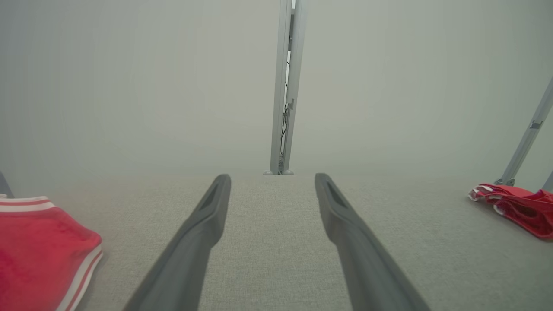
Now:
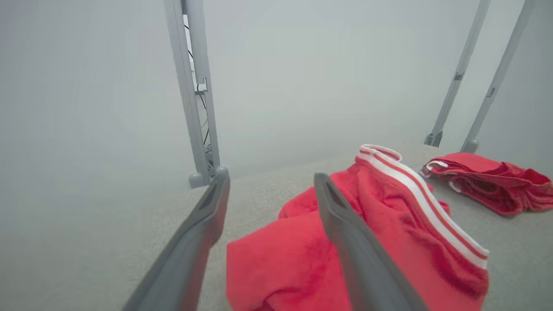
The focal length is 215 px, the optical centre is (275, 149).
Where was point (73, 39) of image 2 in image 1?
[215, 64]
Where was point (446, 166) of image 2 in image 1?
[491, 190]
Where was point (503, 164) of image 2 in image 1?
[540, 191]
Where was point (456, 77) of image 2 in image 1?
[533, 126]
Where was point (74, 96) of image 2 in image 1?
[205, 101]
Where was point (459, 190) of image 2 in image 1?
[502, 213]
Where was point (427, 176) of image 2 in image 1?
[474, 199]
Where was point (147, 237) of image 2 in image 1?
[254, 192]
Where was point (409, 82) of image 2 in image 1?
[477, 124]
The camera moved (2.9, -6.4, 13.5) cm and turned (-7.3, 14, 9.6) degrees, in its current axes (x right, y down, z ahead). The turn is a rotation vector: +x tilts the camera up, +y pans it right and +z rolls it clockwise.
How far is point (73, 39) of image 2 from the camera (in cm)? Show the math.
Same point in image 1: (215, 64)
Lens distortion: too large to triangulate
Depth ≈ 39.7 cm
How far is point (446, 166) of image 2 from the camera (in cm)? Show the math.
Same point in image 1: (491, 190)
Lens distortion: too large to triangulate
Depth ≈ 34.0 cm
